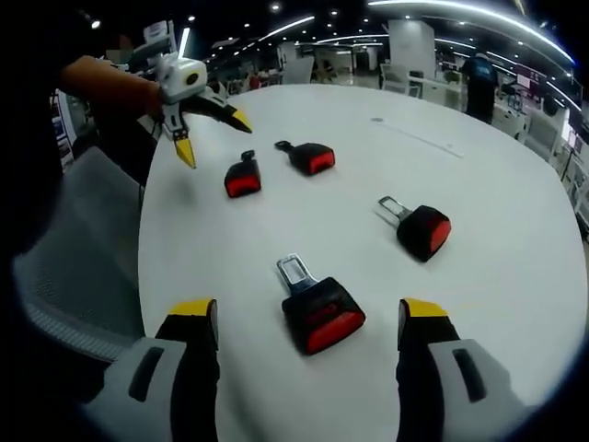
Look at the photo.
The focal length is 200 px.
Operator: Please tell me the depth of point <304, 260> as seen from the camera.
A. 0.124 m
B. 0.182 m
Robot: B.
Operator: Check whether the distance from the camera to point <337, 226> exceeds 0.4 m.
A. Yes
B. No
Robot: B.
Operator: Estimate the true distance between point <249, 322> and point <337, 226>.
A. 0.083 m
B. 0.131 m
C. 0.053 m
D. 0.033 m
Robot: B.
